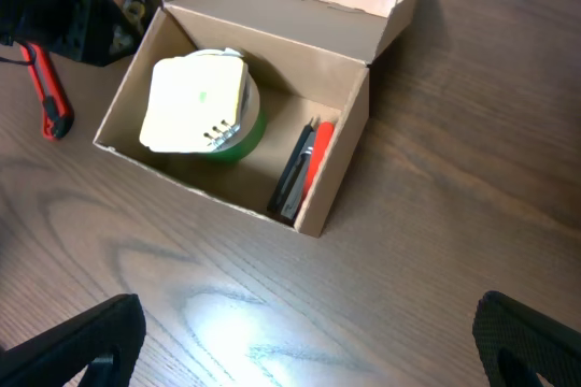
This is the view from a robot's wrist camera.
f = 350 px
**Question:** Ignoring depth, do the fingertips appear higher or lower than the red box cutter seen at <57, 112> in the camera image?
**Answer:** lower

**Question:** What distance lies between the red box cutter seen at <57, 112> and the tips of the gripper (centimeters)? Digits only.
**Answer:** 44.7

